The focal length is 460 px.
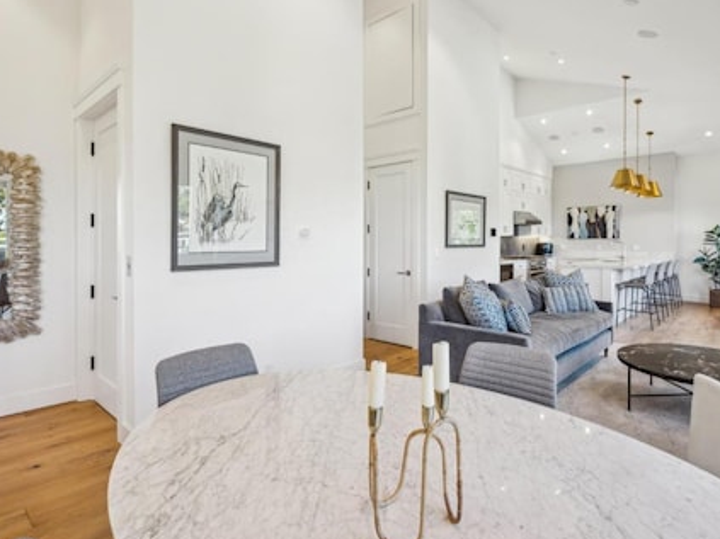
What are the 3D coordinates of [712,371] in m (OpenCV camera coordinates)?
(2.37, 0.68, 2.93)

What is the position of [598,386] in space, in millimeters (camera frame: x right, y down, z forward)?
(2089, 1016, 3912)

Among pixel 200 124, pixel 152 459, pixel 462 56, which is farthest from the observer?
pixel 462 56

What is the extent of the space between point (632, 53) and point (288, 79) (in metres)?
4.35

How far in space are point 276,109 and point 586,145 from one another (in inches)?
291

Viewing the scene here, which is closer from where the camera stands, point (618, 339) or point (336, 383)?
point (336, 383)

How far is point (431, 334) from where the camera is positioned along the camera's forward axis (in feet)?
12.9

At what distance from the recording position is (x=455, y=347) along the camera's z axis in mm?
3732

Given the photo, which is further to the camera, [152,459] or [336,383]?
[336,383]

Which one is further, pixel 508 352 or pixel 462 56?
pixel 462 56

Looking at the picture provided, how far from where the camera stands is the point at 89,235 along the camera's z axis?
401cm

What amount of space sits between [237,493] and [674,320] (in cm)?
785

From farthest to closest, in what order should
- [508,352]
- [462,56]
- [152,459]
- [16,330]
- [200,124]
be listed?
[462,56] > [16,330] > [200,124] > [508,352] > [152,459]

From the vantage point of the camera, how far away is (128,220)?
3.02 metres

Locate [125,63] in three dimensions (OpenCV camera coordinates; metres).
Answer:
(-1.47, -1.32, 3.01)

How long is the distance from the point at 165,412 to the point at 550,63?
6.93 metres

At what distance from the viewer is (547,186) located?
9845 millimetres

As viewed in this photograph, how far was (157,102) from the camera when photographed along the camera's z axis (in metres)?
3.03

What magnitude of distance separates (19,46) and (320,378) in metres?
3.66

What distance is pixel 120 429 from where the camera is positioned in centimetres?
322

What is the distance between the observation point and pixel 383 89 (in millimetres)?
5442

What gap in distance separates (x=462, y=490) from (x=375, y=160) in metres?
4.90

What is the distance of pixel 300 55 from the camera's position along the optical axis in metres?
3.72
